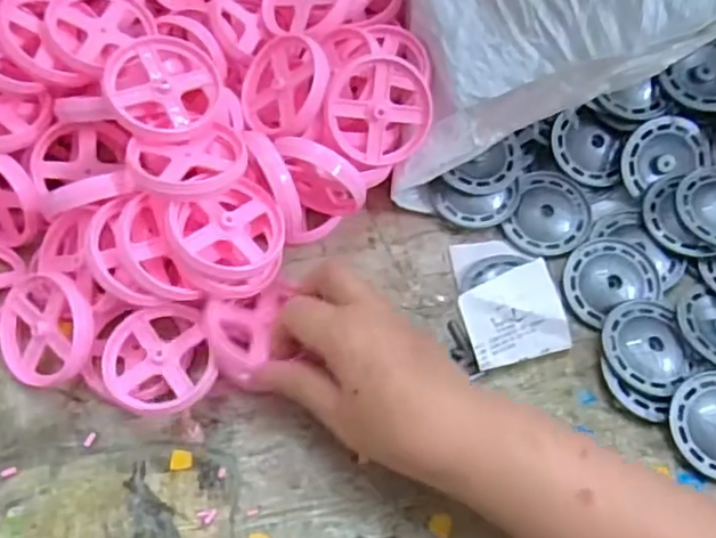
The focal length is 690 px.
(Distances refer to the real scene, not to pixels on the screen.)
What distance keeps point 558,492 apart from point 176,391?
8.06 inches

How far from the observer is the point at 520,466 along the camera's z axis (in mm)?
287

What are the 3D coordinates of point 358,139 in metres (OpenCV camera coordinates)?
(0.000, -0.079, 0.421)

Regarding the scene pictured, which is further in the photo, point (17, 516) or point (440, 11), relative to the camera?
point (440, 11)

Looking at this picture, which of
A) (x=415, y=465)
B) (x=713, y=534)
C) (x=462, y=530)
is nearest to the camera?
(x=713, y=534)

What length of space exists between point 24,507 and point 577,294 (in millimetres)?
332

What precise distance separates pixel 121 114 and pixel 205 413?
0.173 meters

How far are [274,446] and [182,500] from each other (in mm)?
55

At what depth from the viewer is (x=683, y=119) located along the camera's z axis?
0.438 m

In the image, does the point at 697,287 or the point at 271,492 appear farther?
the point at 697,287

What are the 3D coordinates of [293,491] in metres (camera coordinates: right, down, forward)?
(-0.034, 0.118, 0.365)

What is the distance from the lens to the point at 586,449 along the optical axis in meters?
0.283

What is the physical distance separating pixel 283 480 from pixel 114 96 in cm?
22.9

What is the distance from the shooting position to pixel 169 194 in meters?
0.370

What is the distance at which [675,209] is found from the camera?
1.397 feet

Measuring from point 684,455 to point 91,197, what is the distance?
35.2 centimetres

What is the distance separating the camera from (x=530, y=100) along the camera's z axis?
0.391 m

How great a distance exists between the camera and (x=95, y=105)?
0.388m

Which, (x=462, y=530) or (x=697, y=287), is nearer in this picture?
(x=462, y=530)

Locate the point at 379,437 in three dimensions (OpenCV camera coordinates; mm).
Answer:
(9, 76, 309)

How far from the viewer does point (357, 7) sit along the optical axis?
459 mm

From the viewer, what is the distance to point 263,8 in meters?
0.468

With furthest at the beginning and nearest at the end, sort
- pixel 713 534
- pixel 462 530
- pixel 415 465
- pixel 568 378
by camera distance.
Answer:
pixel 568 378
pixel 462 530
pixel 415 465
pixel 713 534
